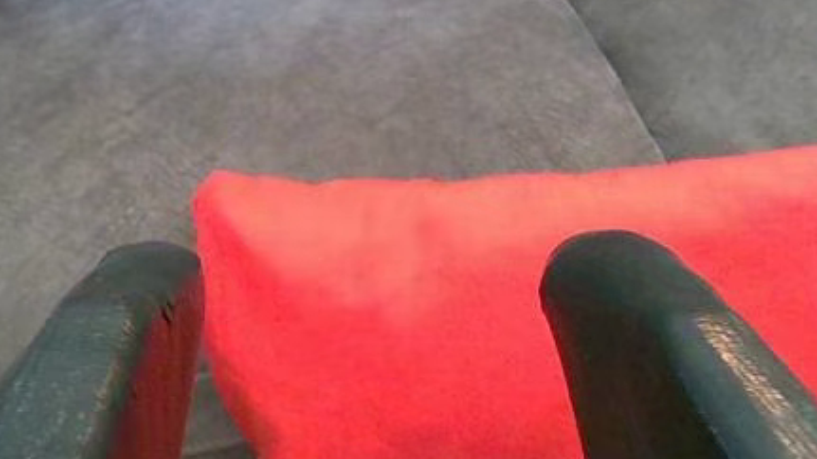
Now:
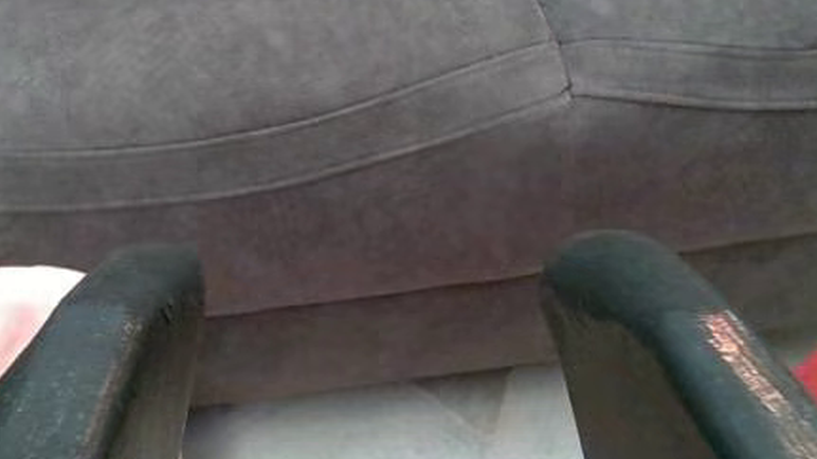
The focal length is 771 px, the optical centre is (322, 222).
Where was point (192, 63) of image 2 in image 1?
hidden
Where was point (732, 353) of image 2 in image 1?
on the gripper
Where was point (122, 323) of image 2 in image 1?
on the gripper
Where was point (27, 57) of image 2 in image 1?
out of view
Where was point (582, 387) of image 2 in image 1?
on the gripper
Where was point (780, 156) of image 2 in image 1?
out of view
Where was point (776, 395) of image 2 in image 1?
on the gripper
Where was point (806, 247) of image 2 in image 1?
out of view
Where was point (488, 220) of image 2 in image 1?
hidden
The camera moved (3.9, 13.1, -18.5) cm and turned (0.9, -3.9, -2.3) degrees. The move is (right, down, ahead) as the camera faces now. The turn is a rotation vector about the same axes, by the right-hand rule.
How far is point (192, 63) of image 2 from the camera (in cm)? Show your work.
Match in image 1: hidden, so can't triangulate
Depth ≈ 53.9 cm
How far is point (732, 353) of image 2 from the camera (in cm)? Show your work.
Match in image 1: it moves with the camera, so can't triangulate
Depth ≈ 6.8 cm
